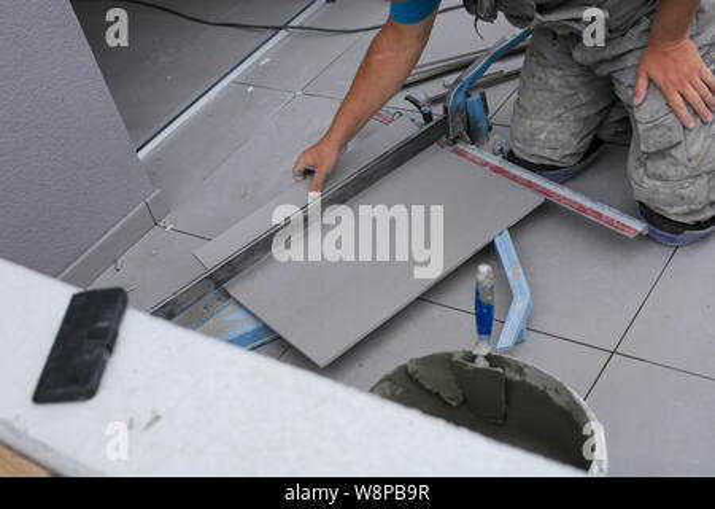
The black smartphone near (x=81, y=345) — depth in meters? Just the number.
1.1
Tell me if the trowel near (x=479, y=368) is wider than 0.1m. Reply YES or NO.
NO
